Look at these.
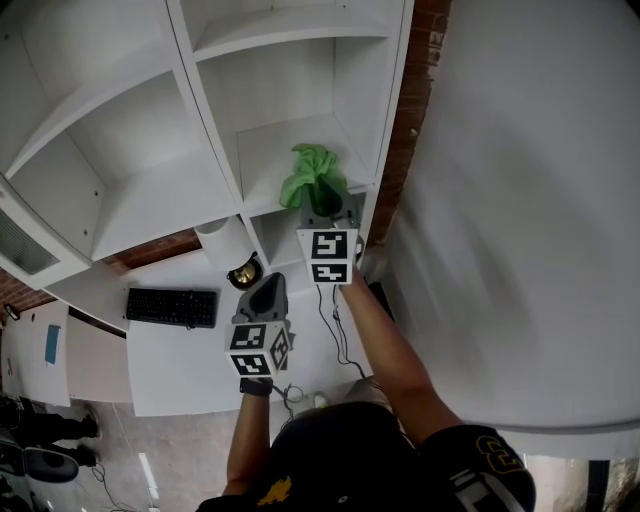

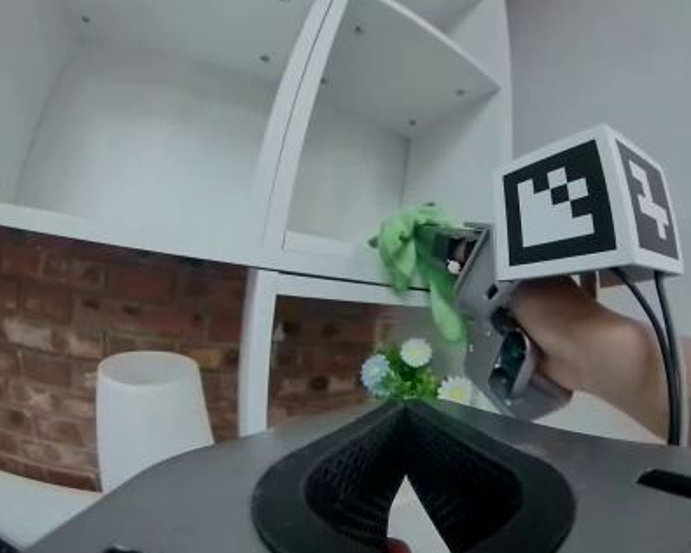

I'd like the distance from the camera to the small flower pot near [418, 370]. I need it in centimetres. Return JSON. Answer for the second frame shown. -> {"value_cm": 30.0}
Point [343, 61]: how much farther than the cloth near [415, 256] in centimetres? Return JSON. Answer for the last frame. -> {"value_cm": 9.6}
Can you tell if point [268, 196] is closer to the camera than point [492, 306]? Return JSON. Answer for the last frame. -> {"value": false}
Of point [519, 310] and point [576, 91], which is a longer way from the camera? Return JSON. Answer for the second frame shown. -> {"value": "point [576, 91]"}
